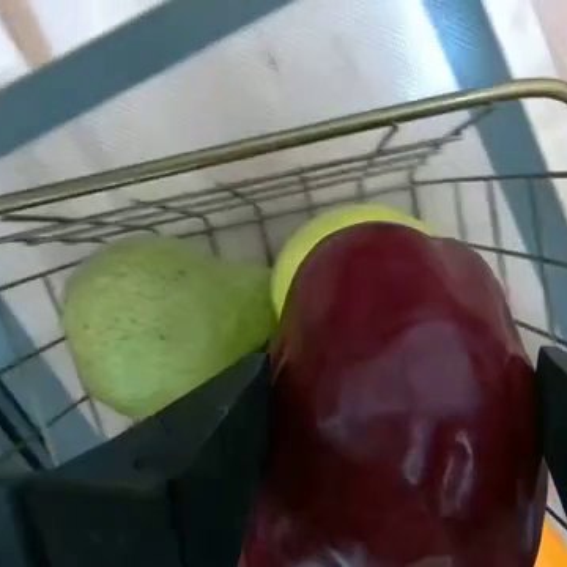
- How far off are the gripper fingertips from the green pear located at (169, 314)?
[a] 4.3 inches [b] 2.1 inches
- [a] 4.3 inches
- How far off are the gripper fingertips from the dark red apple located at (407, 478)?
[a] 0.6 inches [b] 1.7 inches [c] 0.4 inches [d] 1.0 inches
- [d] 1.0 inches
